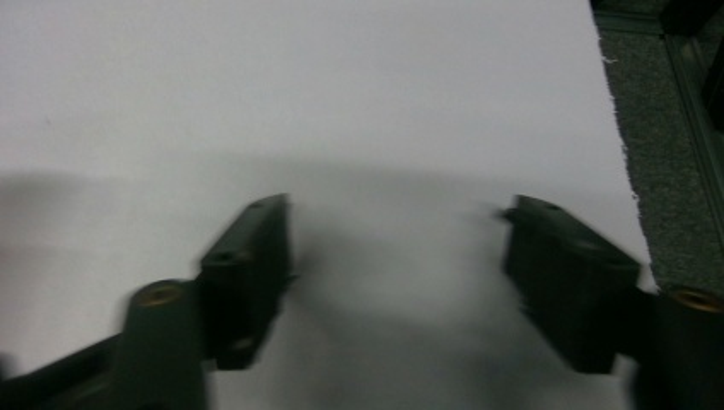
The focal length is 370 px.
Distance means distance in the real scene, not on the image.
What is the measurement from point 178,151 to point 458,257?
0.384ft

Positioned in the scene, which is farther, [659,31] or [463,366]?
[659,31]

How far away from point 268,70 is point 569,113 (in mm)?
133

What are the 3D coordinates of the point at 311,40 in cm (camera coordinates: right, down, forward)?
(-2.3, -7.7, 17.3)

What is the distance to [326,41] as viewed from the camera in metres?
0.173

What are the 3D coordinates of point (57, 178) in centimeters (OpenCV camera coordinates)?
(-11.9, -1.0, 14.4)

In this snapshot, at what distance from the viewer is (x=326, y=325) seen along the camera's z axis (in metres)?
0.126

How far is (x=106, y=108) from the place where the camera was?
0.514 ft

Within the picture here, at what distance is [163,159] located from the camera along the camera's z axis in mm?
147

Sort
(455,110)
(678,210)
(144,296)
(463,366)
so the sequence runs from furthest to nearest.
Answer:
1. (678,210)
2. (455,110)
3. (463,366)
4. (144,296)

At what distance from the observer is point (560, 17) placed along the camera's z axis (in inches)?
7.16

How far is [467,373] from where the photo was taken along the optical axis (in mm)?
120

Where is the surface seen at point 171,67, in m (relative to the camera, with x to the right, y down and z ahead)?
(-0.085, -0.062, 0.166)

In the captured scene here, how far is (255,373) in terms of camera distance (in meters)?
0.120

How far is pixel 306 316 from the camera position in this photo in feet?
0.416

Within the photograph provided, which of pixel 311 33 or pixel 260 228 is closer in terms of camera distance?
pixel 260 228

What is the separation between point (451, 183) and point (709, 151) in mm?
1062

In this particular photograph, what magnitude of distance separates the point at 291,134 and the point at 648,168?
1013mm

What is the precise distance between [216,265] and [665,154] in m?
1.123

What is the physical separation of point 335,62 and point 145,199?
0.098 meters

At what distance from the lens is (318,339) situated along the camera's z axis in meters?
0.124

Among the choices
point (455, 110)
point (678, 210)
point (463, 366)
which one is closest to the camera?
point (463, 366)

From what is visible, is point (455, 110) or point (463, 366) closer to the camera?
point (463, 366)
